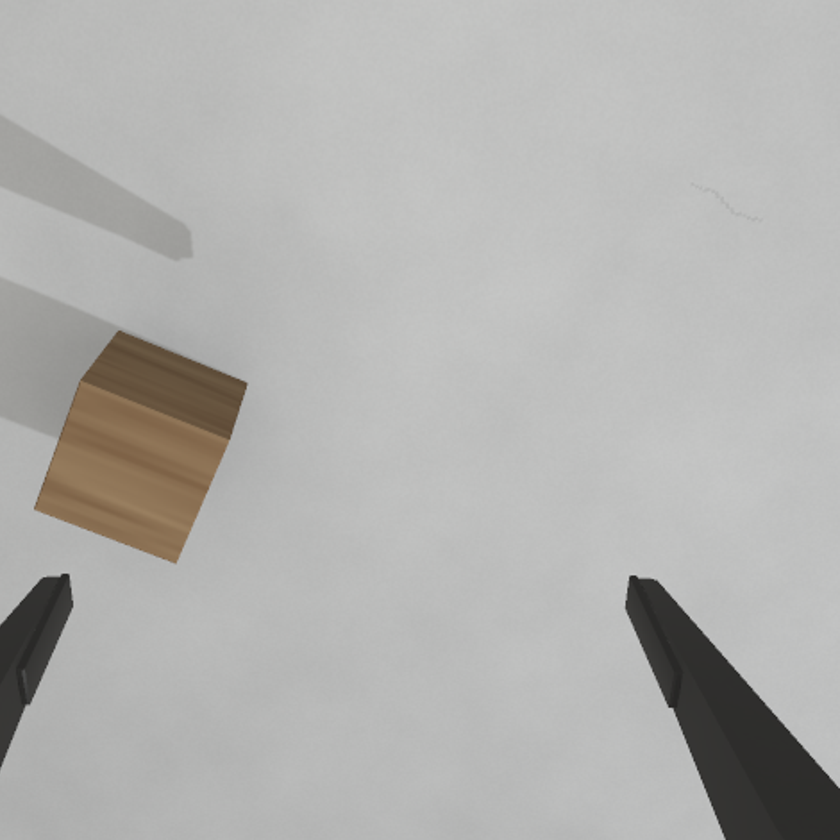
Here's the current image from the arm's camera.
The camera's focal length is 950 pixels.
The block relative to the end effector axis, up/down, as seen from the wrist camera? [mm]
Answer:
up: 7
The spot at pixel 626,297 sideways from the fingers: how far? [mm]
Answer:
right: 58
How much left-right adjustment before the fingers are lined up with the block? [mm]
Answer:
left: 40
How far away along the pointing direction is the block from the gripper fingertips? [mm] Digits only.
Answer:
36
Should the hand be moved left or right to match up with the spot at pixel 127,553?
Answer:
left
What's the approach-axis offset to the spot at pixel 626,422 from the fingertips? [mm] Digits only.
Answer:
64
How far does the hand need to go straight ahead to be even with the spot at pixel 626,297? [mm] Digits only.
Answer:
65
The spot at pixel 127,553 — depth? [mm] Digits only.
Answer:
227
